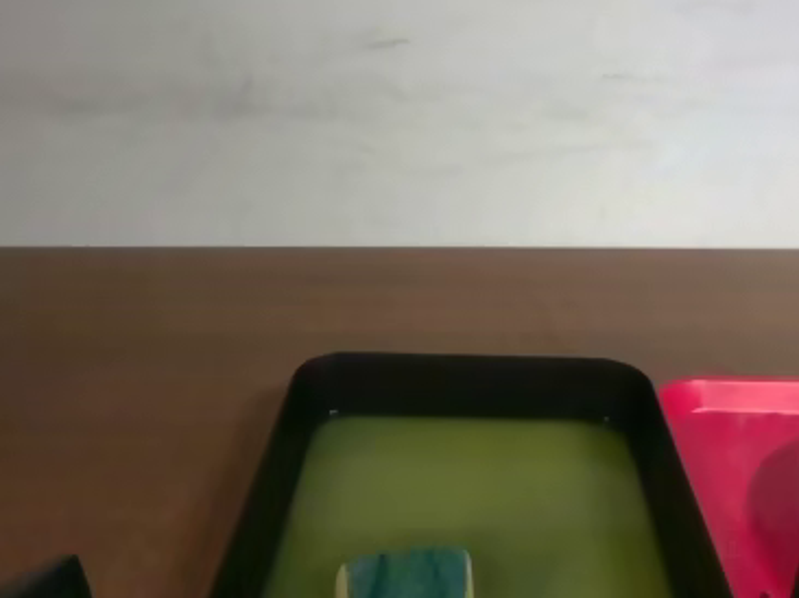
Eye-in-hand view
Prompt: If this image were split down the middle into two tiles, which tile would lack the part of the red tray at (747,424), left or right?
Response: Left.

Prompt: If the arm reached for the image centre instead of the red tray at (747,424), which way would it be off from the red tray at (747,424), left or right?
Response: Left.

